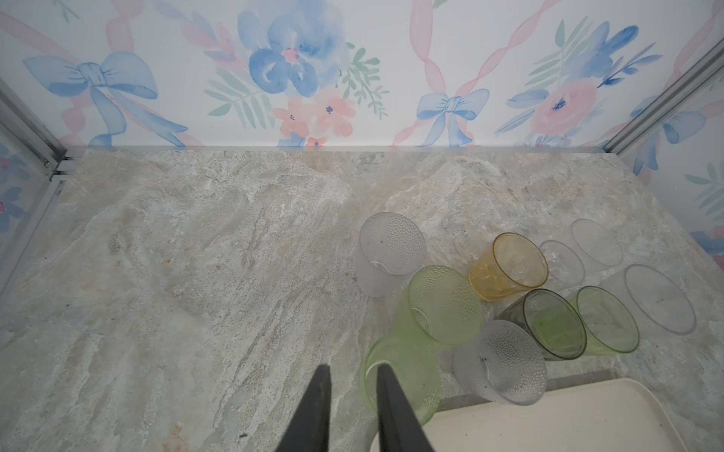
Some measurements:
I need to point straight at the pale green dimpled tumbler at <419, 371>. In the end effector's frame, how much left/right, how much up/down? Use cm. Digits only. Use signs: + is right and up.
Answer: [6.1, -13.0]
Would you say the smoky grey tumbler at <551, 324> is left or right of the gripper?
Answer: right
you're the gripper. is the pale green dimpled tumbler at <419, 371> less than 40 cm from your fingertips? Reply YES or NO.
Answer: YES
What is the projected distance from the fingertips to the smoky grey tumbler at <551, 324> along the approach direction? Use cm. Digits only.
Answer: 17.7
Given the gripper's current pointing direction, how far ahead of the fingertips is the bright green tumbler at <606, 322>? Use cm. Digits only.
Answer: 18.0
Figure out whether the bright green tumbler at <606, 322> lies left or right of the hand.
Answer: right
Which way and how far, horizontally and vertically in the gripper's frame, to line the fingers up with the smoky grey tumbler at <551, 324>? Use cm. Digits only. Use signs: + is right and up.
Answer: [25.4, -15.9]
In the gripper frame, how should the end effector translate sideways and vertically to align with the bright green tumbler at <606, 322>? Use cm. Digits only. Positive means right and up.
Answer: [32.8, -16.0]
